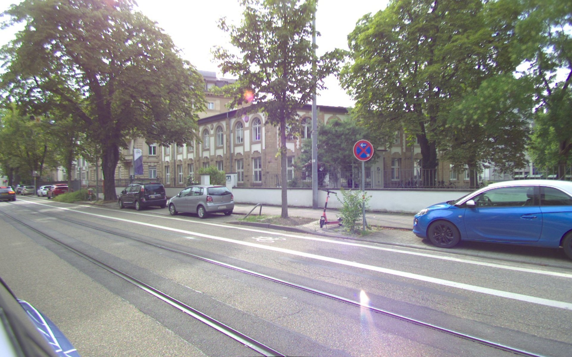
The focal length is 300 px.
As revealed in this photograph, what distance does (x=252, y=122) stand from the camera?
88.9ft

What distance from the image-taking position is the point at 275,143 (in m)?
25.5

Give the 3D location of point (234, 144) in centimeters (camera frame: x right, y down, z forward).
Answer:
(-451, -310, 2880)

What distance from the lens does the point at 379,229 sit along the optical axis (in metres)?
9.13

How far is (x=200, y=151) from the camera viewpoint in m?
32.7

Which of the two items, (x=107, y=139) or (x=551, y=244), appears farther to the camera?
(x=107, y=139)

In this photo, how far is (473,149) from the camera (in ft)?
55.8

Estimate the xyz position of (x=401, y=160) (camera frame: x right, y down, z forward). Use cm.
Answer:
(1221, -165, 3028)

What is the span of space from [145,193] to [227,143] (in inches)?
509

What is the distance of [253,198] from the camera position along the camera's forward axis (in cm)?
1785

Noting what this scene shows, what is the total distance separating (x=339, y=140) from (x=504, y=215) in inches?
575

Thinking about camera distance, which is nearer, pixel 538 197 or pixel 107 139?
pixel 538 197

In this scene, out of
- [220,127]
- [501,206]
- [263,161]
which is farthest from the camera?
[220,127]

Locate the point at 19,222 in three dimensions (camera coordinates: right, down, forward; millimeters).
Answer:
(-10887, 1840, 12362)

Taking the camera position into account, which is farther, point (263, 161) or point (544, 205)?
point (263, 161)

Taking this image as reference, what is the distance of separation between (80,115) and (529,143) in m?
29.2

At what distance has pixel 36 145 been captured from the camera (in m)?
40.8

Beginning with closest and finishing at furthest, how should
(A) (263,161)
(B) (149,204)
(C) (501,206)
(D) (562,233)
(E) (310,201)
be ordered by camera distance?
(D) (562,233) < (C) (501,206) < (E) (310,201) < (B) (149,204) < (A) (263,161)

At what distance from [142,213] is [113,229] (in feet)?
21.6

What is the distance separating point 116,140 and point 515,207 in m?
23.9

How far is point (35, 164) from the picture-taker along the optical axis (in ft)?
142

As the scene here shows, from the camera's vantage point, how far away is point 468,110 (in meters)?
15.1

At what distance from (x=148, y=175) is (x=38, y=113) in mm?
24093
